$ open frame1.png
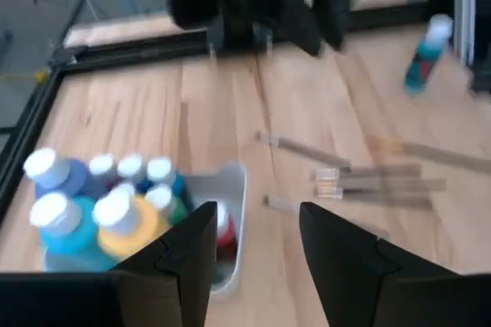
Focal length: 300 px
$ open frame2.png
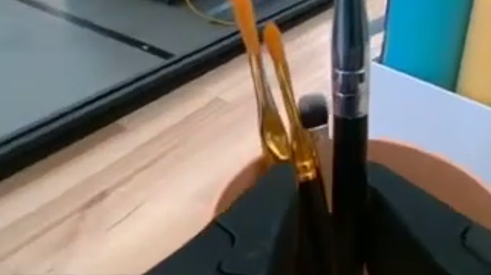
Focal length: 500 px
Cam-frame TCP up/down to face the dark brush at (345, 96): up
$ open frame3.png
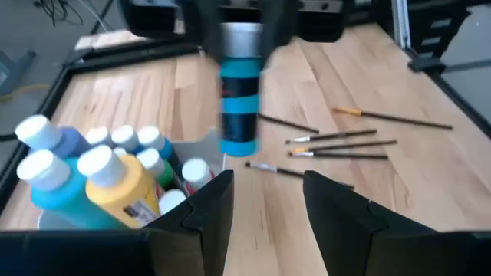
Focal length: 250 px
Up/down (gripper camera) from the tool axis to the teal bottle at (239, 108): up
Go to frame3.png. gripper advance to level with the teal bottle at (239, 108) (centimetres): 8
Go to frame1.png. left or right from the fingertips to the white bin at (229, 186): left
